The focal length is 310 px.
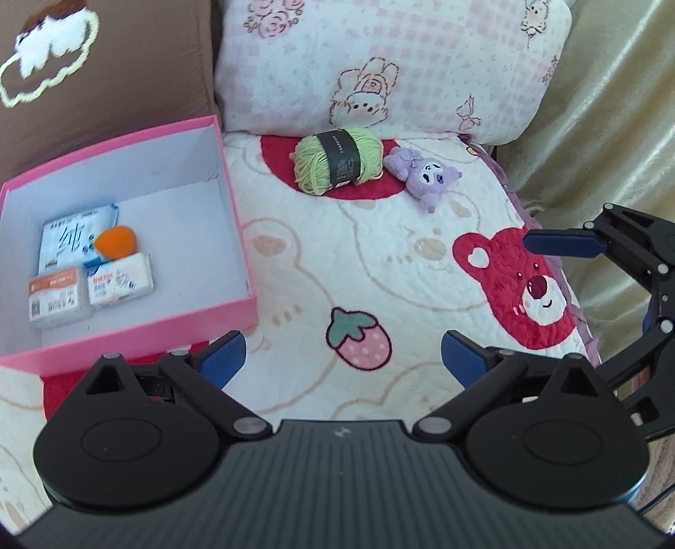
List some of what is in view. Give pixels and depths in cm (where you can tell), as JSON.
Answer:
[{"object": "orange ball", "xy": [116, 242], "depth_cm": 28.2}, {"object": "small carton", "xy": [59, 302]}, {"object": "small purple plush toy", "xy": [426, 178], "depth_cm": 42.8}, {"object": "green yarn skein", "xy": [338, 161], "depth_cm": 37.1}, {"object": "pink box", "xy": [233, 221], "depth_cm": 26.4}]

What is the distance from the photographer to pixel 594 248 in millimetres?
149

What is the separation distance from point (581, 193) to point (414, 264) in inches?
22.75

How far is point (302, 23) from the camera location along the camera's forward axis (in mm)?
291

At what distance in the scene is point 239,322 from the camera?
11.00 inches

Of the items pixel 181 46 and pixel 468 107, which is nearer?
pixel 181 46

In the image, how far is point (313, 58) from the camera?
1.114 feet

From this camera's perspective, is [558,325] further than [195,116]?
Yes

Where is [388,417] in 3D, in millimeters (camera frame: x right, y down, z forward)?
(51, 166, 304)

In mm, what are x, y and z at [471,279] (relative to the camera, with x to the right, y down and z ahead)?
(182, 25, 409)

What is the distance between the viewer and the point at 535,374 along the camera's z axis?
0.258 ft

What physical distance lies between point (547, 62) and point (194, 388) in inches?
27.98

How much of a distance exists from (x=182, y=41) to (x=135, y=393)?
0.349 meters

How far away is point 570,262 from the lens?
64.1cm

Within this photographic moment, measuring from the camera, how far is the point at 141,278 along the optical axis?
0.949ft

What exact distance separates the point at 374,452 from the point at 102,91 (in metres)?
0.382

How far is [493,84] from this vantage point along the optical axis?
1.467 ft

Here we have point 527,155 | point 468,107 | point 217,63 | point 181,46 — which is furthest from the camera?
point 527,155
